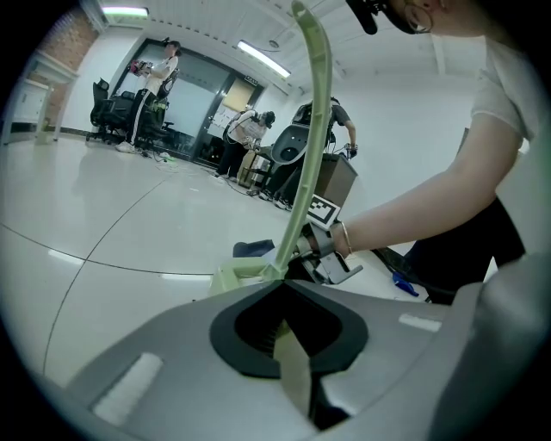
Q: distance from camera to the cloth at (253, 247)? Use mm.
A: Roughly 227 mm.
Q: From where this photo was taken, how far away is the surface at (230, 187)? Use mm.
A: Roughly 1316 mm.
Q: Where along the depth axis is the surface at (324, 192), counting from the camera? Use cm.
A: Roughly 124 cm.
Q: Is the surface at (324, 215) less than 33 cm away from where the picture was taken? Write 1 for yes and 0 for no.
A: 1
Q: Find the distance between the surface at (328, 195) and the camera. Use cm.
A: Roughly 127 cm.
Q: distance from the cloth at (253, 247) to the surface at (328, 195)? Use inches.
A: Roughly 48 in.
